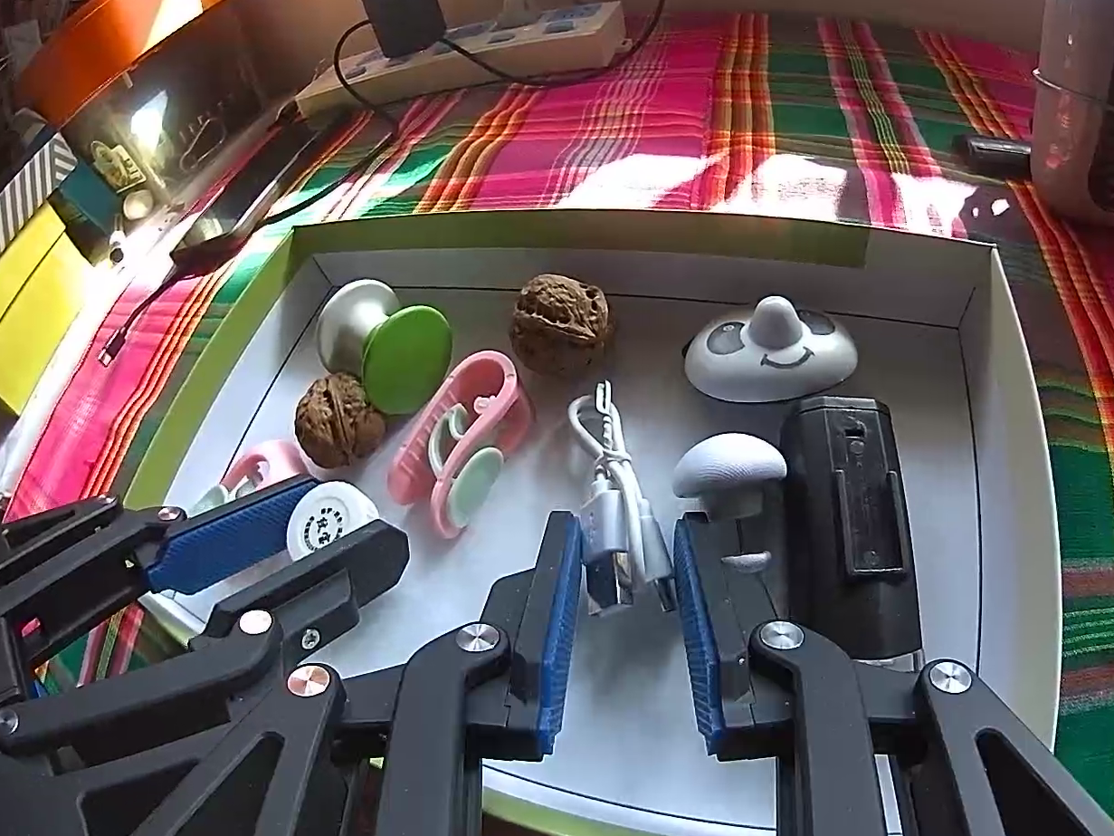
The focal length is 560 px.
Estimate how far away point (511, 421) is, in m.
0.145
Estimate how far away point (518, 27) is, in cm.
31.5
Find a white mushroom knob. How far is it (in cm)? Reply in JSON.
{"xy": [723, 471], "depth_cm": 11.6}
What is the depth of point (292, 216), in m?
0.262
